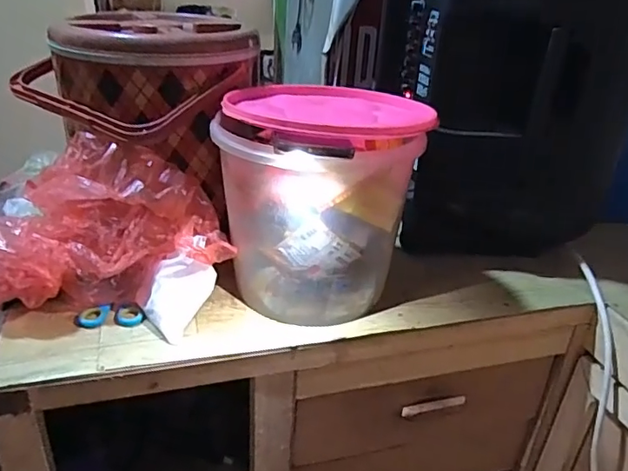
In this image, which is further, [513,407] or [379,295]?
[513,407]

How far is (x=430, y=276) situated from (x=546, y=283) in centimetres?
17.1

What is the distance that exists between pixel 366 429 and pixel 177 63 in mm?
589

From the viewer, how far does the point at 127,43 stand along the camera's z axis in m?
0.65

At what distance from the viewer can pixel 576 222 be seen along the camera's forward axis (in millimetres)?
811

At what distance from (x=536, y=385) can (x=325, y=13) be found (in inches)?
36.32

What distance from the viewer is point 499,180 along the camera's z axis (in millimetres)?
763

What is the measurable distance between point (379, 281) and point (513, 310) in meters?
0.20

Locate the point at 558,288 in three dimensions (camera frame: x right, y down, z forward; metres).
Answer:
(0.356, 0.078, 0.766)

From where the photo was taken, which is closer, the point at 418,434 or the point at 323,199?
the point at 323,199

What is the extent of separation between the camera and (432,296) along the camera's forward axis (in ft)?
2.46

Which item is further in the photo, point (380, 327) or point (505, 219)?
point (505, 219)

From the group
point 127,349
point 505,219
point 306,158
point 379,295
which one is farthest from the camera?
point 505,219

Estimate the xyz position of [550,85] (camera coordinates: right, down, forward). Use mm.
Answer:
(311, -197, 692)

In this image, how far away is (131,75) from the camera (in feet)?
2.11

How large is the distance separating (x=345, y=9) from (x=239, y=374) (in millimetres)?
853

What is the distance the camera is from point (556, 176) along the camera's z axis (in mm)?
759

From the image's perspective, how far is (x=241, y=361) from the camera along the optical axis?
632 millimetres

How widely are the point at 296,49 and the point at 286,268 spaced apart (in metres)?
0.98

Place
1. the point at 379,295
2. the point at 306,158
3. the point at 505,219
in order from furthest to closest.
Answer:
the point at 505,219 → the point at 379,295 → the point at 306,158

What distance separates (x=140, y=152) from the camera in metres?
0.65

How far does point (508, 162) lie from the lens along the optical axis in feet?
2.46

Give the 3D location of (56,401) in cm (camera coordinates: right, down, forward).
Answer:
(-27.8, 17.8, 58.2)
